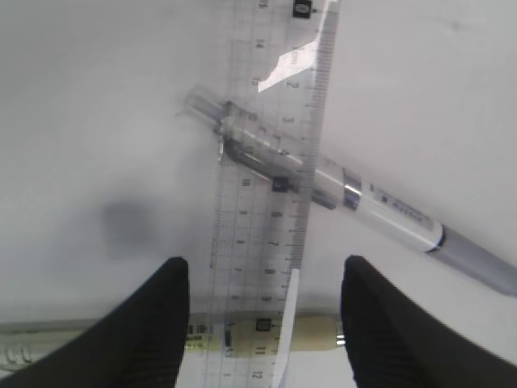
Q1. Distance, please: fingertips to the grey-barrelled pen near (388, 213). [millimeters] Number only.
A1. 45

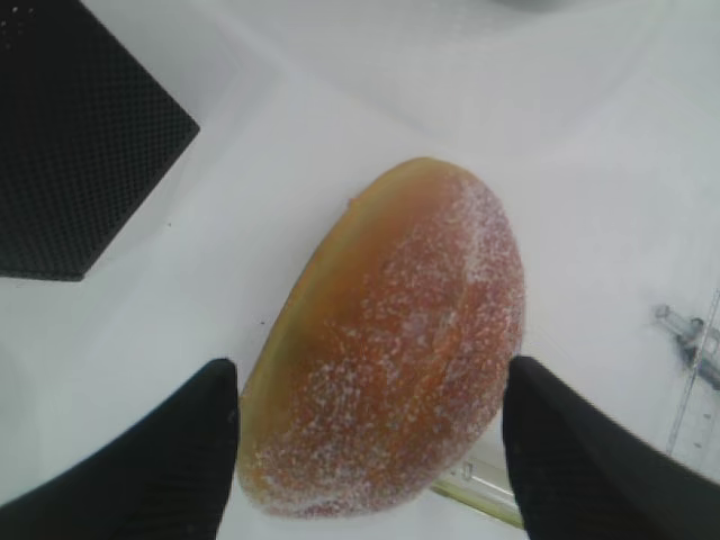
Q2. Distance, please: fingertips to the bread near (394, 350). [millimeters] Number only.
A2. 18

